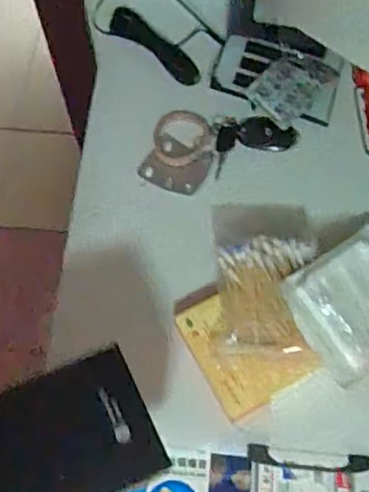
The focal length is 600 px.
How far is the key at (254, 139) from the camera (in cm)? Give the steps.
Edges: (216, 167), (298, 133)
True span ~ 9.2 cm
Span in the image = sqrt((298 - 216)**2 + (167 - 133)**2) = 89 px
Distance from the camera = focal length * true span / span in the image = 600 * 9.2 / 89 = 62.0 cm
